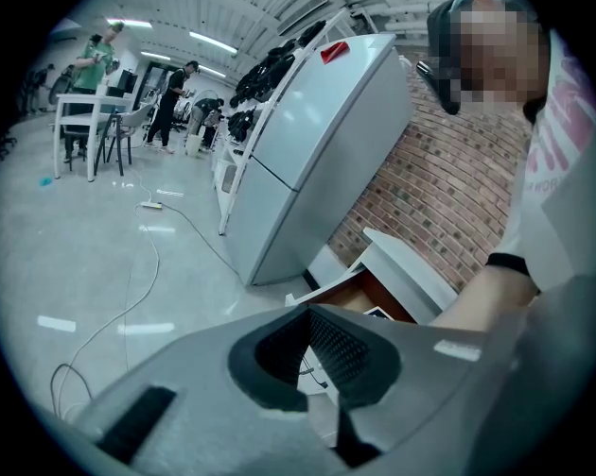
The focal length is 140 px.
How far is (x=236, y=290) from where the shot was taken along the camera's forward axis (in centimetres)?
80.5

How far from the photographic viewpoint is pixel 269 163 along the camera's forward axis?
2.243ft

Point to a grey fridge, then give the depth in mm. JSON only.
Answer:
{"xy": [308, 149], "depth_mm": 503}

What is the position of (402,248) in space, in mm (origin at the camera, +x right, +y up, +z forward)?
(424, -43, 497)

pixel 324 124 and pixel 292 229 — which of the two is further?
pixel 292 229

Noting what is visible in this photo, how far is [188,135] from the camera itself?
79.67 inches

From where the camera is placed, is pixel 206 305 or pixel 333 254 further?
pixel 333 254

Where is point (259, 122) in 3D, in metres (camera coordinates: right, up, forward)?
(-0.251, 0.744, 0.759)

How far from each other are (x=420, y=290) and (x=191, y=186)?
206.8cm

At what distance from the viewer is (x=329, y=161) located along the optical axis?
22.39 inches

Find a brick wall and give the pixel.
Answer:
(442, 185)

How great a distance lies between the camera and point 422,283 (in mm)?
239

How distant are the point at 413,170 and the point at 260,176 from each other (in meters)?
0.935

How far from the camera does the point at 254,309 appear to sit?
76.6 cm

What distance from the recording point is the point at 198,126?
7.721ft

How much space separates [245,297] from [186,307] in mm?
331

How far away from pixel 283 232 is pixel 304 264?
477 mm

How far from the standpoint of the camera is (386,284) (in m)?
0.332

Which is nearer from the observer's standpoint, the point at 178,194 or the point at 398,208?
the point at 398,208
